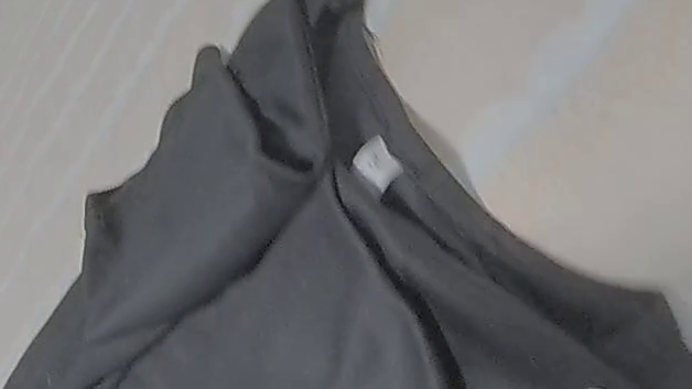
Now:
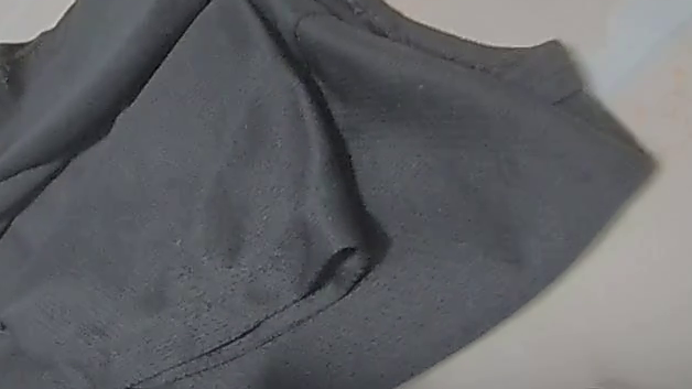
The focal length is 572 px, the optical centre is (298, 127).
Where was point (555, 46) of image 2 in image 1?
[657, 298]
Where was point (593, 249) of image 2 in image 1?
out of view
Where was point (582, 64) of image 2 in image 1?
[682, 317]
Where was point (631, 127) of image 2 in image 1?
out of view
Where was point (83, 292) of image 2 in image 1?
out of view
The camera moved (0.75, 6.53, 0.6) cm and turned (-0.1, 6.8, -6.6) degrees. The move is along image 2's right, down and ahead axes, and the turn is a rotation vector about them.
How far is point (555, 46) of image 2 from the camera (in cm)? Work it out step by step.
Match in image 1: (657, 298)
Lens distortion: too large to triangulate
Depth by eye ~ 11.7 cm
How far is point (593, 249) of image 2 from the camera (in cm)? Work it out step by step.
Match in image 1: out of view, so can't triangulate
Depth by eye ~ 10.2 cm
